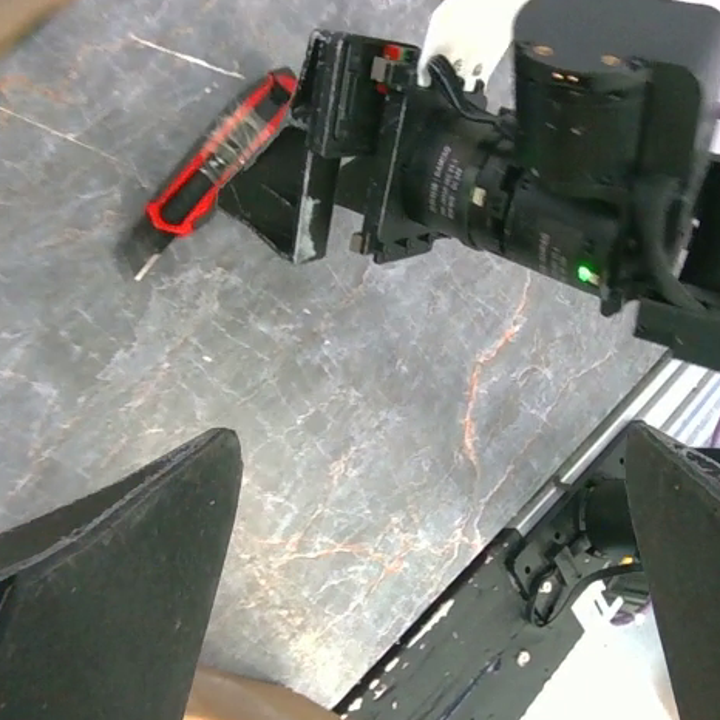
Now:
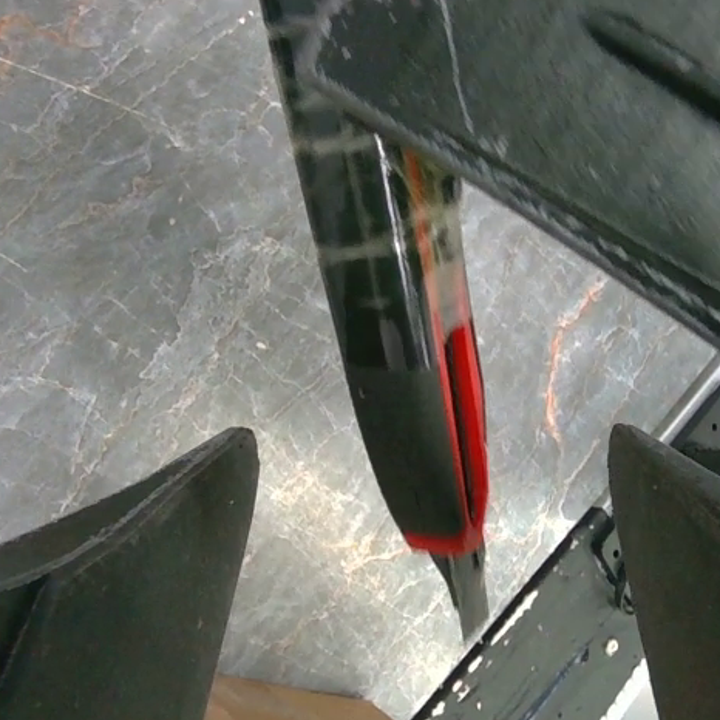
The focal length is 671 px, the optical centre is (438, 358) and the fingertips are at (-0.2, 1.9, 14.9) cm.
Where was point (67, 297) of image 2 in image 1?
[39, 305]
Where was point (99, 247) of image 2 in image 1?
[71, 266]
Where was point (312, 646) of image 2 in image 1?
[238, 633]
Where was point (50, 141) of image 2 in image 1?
[36, 176]
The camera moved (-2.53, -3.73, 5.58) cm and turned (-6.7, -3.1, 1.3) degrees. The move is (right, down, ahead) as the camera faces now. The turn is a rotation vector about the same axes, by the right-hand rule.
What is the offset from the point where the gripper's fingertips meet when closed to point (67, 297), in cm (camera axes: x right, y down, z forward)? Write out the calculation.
Match in image 1: (39, 305)
Lens distortion: small
Without the rotation = (39, 305) rotated by (6.7, 3.1, -1.3) degrees = (79, 236)
Parallax in y = 236 - 297 = -61 px
Pixels from centre = 236 - 358 = -122 px
Depth = (focal length * move down - pixels from centre * move ahead) / parallax = (671 * (-3.73) - (-122) * 5.58) / (-61) = (-2502.83 - (-680.76)) / (-61) = -1822.07 / (-61) = 29.9 cm
Right of the camera ≈ -16.8 cm
Down from the camera ≈ -2.8 cm
From the fingertips = (right, down, depth) - fingertips = (-16.8, -2.8, 29.9) - (-0.2, 1.9, 14.9) = (-16.6, -4.7, 15.0) cm
Would the fingertips close on that exact spot? no
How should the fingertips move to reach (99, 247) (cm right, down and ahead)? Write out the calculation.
Match in image 1: (71, 266)
Lens distortion: small
Without the rotation = (71, 266) rotated by (6.7, 3.1, -1.3) degrees = (107, 196)
Parallax in y = 196 - 247 = -51 px
Pixels from centre = 196 - 358 = -162 px
Depth = (focal length * move down - pixels from centre * move ahead) / parallax = (671 * (-3.73) - (-162) * 5.58) / (-51) = (-2502.83 - (-903.96)) / (-51) = -1598.87 / (-51) = 31.4 cm
Right of the camera = (x - centre x) * depth / focal length = (99 - 438) * 31.4 / 671 = -15.9 cm
Down from the camera = (y - centre y) * depth / focal length = (247 - 358) * 31.4 / 671 = -5.2 cm
From the fingertips = (right, down, depth) - fingertips = (-15.9, -5.2, 31.4) - (-0.2, 1.9, 14.9) = (-15.7, -7.1, 16.5) cm
Would the fingertips close on that exact spot? no
